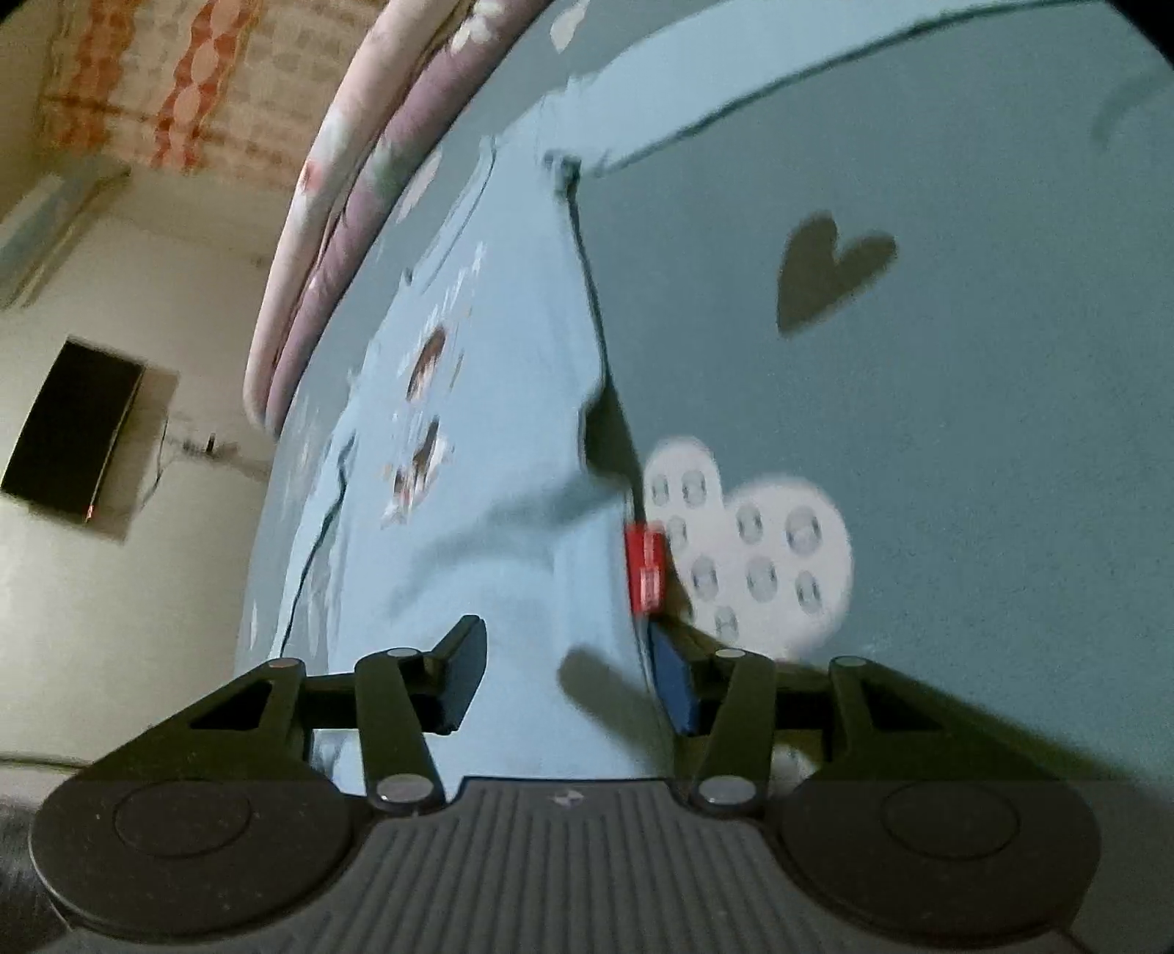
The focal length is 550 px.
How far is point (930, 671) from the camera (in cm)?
8.7
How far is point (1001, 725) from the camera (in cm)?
7.1
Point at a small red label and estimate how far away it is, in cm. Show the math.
Pixel: (646, 548)
Endpoints: (646, 525), (646, 614)
Span in the image = 614 - 525 = 89 px
Real span ≈ 2.7 cm
Depth = focal length * real span / span in the image = 550 * 2.7 / 89 = 16.7 cm
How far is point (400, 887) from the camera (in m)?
0.039
